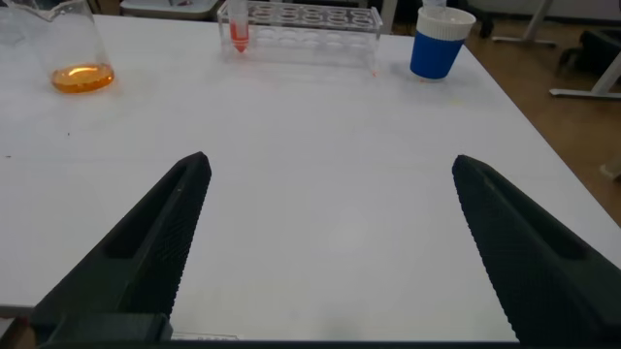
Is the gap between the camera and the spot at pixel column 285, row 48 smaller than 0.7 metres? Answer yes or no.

Yes

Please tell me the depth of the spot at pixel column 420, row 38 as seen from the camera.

0.458 metres

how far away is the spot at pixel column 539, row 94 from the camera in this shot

2.031 metres

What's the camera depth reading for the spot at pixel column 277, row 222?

0.285 metres

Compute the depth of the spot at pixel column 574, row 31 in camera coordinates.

3.018 metres

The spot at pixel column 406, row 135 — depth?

0.389 metres

